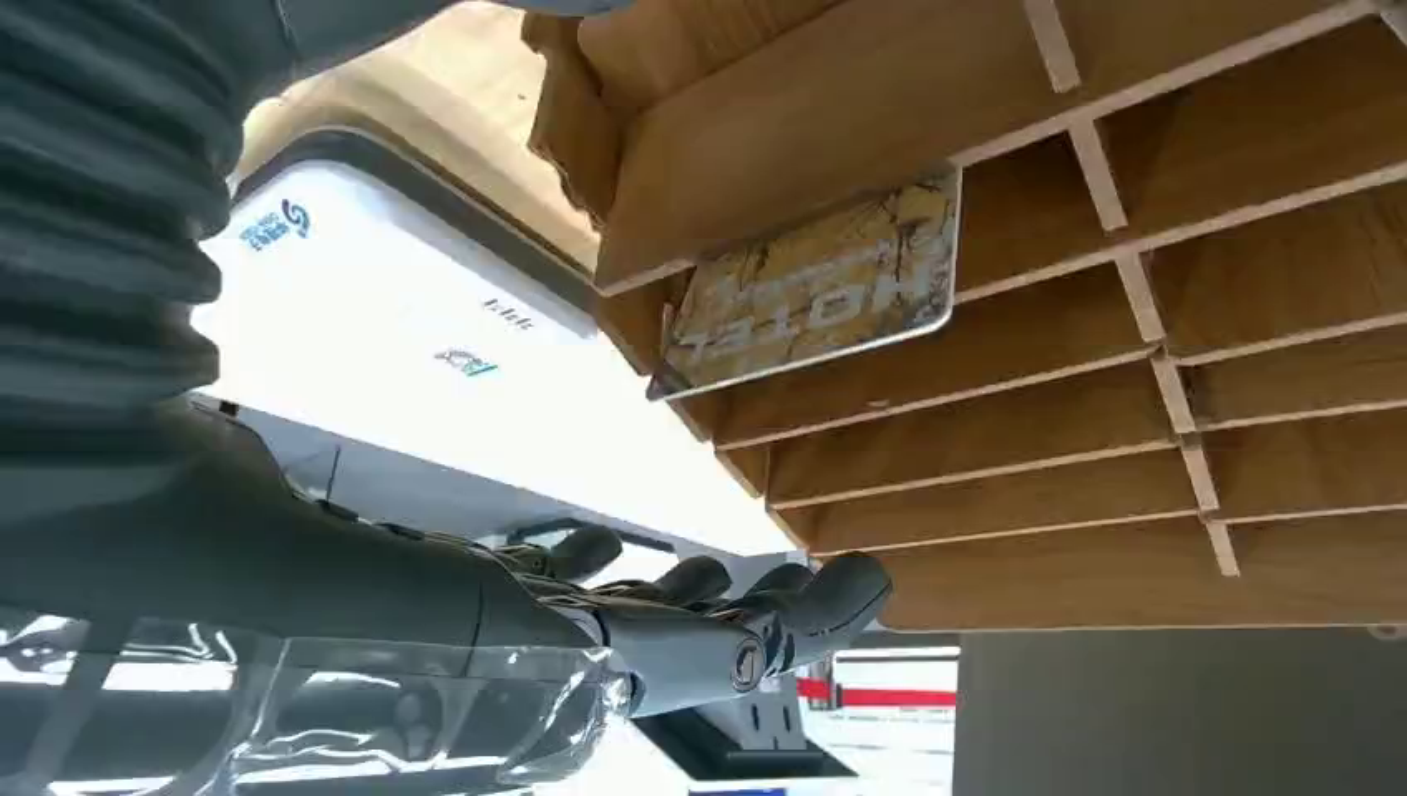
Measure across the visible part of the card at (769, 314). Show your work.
True span ~ 5.3 cm
Endpoints: (662, 356), (956, 243)
Span in the image = sqrt((956 - 662)**2 + (356 - 243)**2) = 315 px
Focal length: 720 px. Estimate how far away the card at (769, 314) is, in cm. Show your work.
Distance = focal length * true span / span in the image = 720 * 5.3 / 315 = 12.1 cm
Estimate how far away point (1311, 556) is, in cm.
16.6
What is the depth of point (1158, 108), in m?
0.12
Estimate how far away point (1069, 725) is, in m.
0.28
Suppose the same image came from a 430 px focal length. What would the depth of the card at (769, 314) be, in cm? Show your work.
Distance = focal length * true span / span in the image = 430 * 5.3 / 315 = 7.2 cm
